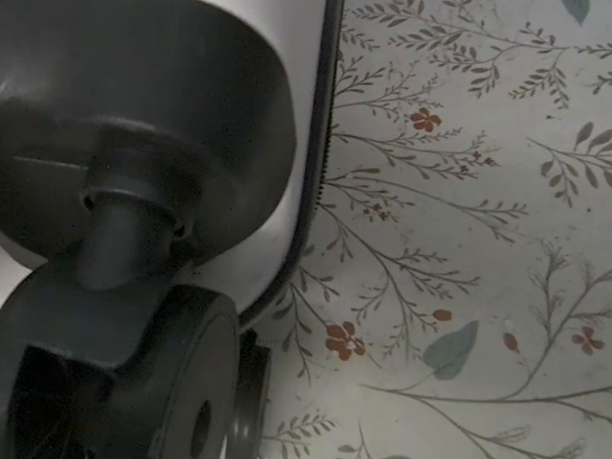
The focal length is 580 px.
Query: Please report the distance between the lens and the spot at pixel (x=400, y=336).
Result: About 316 mm.
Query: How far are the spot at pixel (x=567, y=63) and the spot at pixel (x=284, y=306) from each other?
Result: About 203 mm.
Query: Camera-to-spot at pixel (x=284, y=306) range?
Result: About 316 mm.
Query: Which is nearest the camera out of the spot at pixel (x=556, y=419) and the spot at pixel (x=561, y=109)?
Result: The spot at pixel (x=556, y=419).
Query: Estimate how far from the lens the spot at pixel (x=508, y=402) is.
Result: About 309 mm.
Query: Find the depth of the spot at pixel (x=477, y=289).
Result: About 325 mm.
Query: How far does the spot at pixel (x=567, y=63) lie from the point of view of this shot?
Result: About 366 mm.
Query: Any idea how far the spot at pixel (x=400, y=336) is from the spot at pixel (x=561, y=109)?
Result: About 149 mm.
